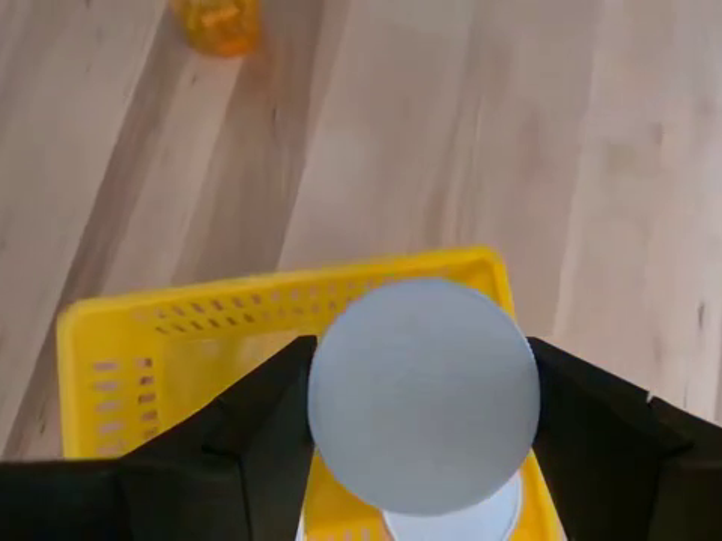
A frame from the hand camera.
Is the point at column 458, row 256 further away from the camera than the point at column 509, row 81? Answer yes or no.
=> No.
What distance is the point at column 134, row 332 from the camera at?
=> 18.3 centimeters.
Next, the distance between the point at column 509, row 81 and the point at column 458, row 256.
=> 13.2 centimeters.
how much further back is the point at column 668, row 129 compared to the point at column 81, row 444
=> 10.3 centimeters.
What's the distance to the point at column 512, row 214 from the camera position?
=> 24.0 centimeters.
